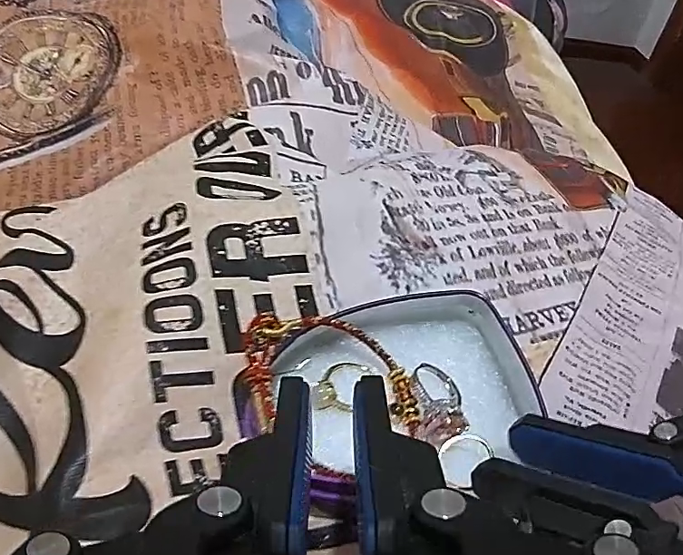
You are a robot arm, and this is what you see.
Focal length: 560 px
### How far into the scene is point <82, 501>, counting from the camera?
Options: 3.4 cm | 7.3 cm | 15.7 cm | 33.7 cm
15.7 cm

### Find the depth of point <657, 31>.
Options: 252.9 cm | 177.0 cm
177.0 cm

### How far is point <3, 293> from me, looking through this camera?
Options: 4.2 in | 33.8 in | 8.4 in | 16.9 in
8.4 in

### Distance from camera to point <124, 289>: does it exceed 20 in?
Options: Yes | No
No

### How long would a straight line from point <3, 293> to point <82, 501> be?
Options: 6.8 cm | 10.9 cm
10.9 cm

